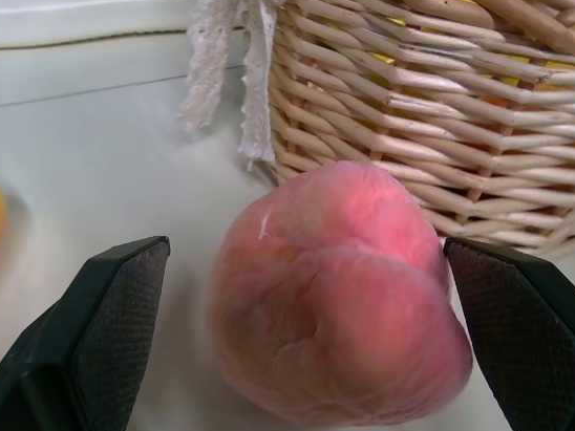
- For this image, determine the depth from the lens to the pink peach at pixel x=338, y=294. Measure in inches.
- 2.8 inches.
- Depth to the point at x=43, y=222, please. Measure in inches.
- 6.2 inches.
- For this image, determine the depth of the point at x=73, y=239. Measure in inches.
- 6.0 inches.
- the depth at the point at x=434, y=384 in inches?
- 2.9 inches.
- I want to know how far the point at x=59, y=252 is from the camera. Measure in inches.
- 5.8 inches.
